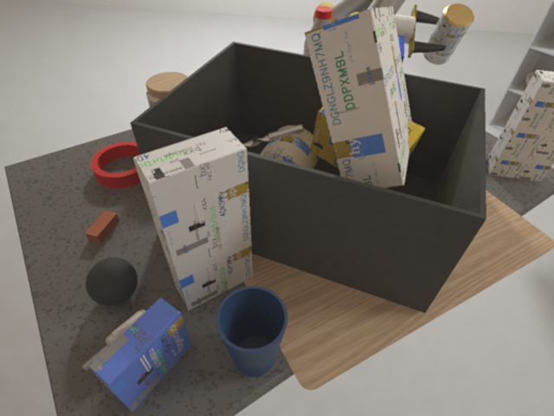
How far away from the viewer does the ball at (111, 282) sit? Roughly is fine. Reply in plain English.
The depth is 40 centimetres.
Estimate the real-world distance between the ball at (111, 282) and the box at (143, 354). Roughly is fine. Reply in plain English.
~11 centimetres
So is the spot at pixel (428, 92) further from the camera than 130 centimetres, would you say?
No
